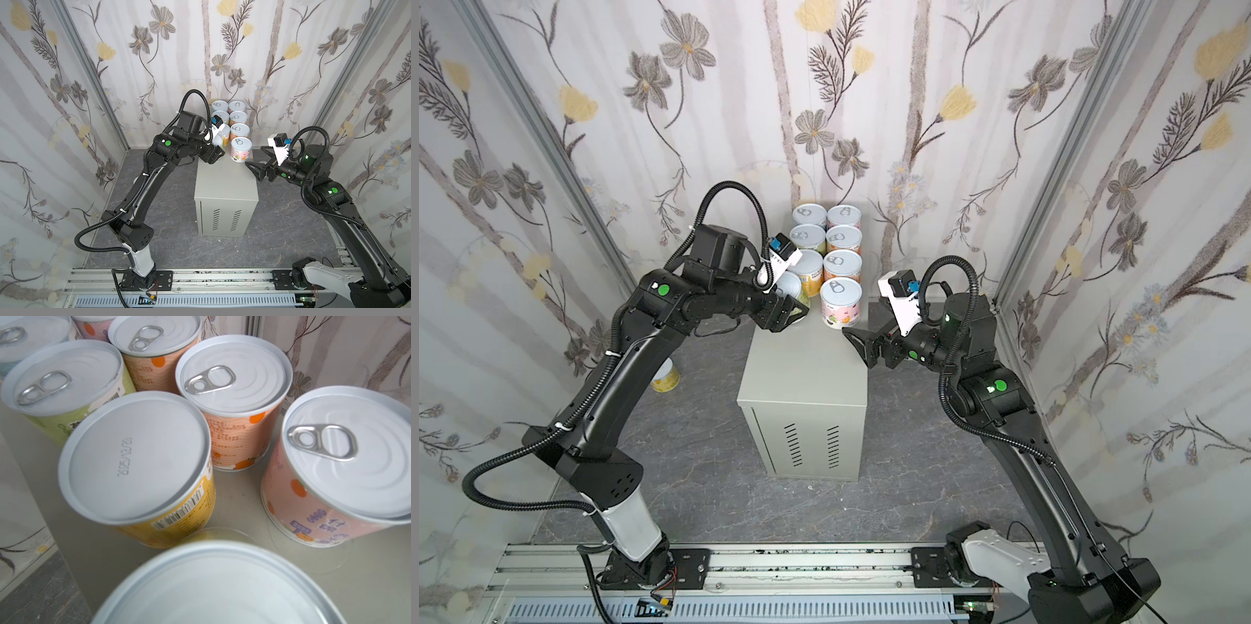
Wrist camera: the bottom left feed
Is the upside-down yellow can at (136,455) less than 3 cm from where the fingers end?
No
